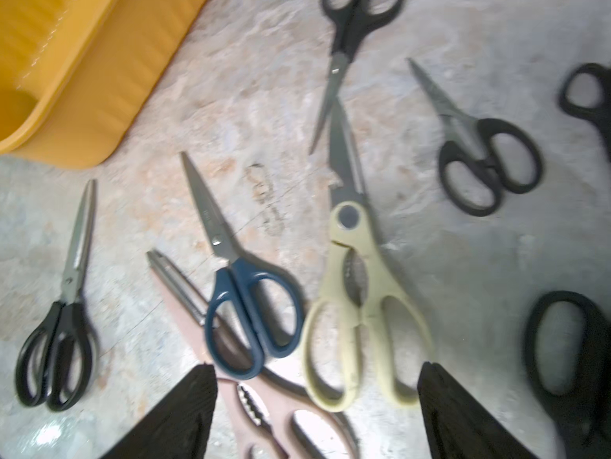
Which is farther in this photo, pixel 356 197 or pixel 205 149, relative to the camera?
pixel 205 149

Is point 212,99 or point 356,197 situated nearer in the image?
point 356,197

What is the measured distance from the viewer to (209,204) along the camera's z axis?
8.10 inches

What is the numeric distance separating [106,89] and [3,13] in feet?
0.542

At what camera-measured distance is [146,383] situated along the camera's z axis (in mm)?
199

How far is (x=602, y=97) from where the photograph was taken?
0.525 feet

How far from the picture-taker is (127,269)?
214 mm

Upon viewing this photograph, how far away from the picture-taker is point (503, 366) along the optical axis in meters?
0.154

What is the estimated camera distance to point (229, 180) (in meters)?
0.204

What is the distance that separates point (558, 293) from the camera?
149 mm

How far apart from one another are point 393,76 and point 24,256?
1.104 ft

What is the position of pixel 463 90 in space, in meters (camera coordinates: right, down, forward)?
(0.108, -0.089, 0.179)

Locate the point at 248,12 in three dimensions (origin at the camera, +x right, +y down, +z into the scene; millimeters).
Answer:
(-47, -167, 219)

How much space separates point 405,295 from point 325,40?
18.4 centimetres

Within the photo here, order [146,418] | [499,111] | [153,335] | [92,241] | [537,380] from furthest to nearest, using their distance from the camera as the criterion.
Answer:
[92,241] → [153,335] → [499,111] → [537,380] → [146,418]

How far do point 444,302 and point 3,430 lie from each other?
353mm

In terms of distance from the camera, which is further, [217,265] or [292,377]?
[217,265]

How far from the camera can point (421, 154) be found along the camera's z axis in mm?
179

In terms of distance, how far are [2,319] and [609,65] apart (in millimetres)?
488

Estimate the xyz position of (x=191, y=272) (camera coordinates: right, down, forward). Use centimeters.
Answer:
(-8.5, 3.0, 20.1)

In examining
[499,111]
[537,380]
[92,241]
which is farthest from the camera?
[92,241]

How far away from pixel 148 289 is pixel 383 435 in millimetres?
191

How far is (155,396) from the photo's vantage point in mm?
196
